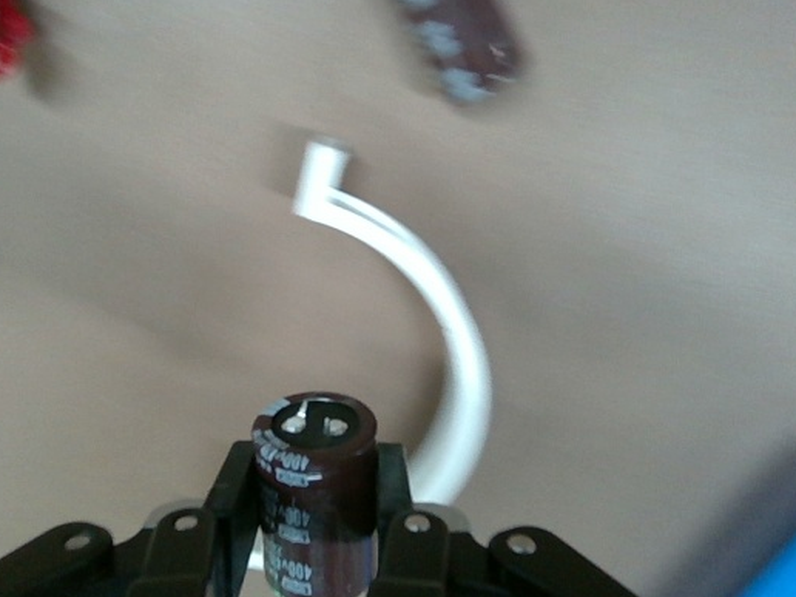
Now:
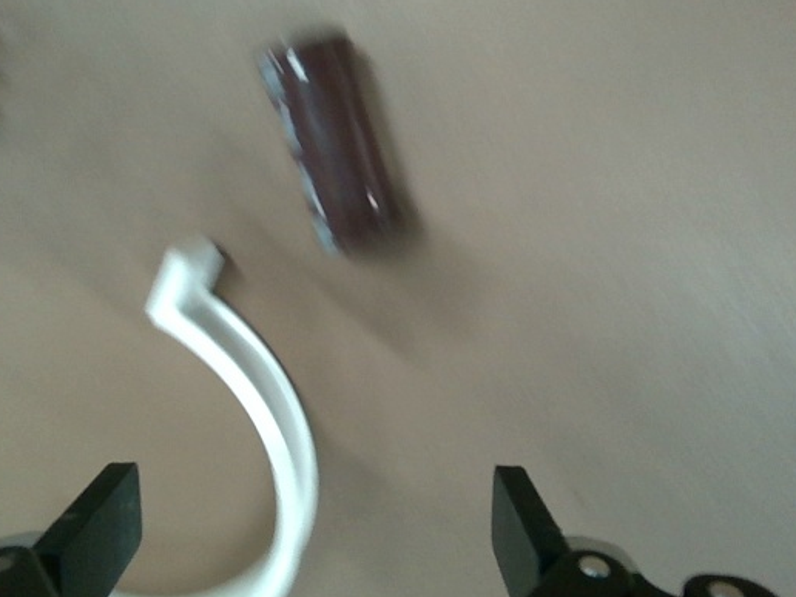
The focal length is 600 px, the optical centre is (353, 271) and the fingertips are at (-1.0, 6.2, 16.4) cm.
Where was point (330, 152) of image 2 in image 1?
[453, 1]
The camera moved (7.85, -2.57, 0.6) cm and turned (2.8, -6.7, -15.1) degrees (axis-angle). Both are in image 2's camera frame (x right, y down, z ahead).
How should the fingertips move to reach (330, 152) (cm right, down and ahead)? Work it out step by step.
Same point in image 1: (453, 1)
Lens distortion: small
Corrected for the turn = (453, 1) rotated by (-2.8, 6.7, 15.1) degrees = (588, 72)
Parallax in x = 588 - 330 = 258 px
Pixels from centre = 588 - 353 = 235 px
Depth = (focal length * move right - pixels from centre * move ahead) / parallax = (600 * 7.85 - 235 * 0.6) / 258 = (4710 - 141) / 258 = 4569 / 258 = 17.7 cm
Right of the camera = (x - centre x) * depth / focal length = (330 - 353) * 17.7 / 600 = -0.7 cm
Down from the camera = (y - centre y) * depth / focal length = (152 - 271) * 17.7 / 600 = -3.5 cm
From the fingertips = (right, down, depth) - fingertips = (-0.7, -3.5, 17.7) - (-1.0, 6.2, 16.4) = (0.3, -9.7, 1.3) cm
Would closing now pinch that exact spot? no
